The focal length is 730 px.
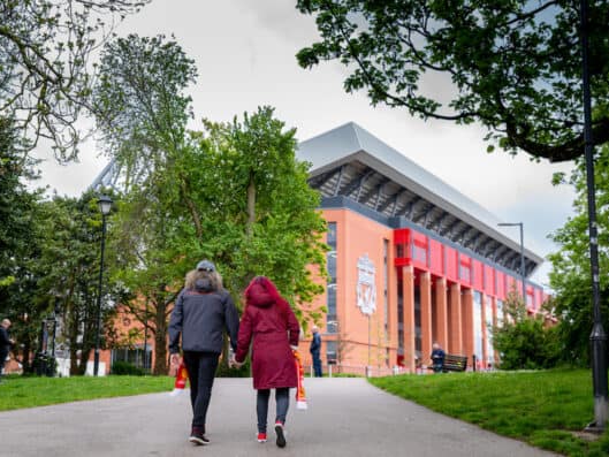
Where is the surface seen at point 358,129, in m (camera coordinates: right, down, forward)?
(5.74, -10.51, 78.13)

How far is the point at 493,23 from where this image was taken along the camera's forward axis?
11.1 metres

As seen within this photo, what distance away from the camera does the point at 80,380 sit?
18392 millimetres

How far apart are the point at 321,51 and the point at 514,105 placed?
11.0ft

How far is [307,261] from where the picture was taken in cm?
3229

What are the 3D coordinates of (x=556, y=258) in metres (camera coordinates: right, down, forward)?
(11.90, 1.41, 34.93)

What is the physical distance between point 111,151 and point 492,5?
1960 centimetres

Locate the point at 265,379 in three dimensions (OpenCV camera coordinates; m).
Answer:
(-0.40, 1.56, 7.58)

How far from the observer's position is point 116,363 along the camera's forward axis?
3312 cm

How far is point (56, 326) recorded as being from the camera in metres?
39.6

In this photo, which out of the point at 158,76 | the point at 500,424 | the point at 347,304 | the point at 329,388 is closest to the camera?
the point at 500,424

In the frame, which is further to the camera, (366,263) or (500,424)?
(366,263)

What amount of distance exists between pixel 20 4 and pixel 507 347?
18919 mm

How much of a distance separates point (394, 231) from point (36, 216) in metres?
59.2

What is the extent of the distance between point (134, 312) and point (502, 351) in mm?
22435

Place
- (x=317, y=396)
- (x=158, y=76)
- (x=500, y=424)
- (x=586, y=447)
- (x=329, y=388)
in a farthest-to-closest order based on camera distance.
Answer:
(x=158, y=76) → (x=329, y=388) → (x=317, y=396) → (x=500, y=424) → (x=586, y=447)

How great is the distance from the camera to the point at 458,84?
1249 cm

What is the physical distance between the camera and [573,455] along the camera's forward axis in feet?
24.2

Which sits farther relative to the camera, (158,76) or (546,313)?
(158,76)

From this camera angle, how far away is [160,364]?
114 feet

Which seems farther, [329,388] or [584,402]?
[329,388]

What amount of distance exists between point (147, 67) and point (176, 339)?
22482 millimetres

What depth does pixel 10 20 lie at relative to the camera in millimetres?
10955
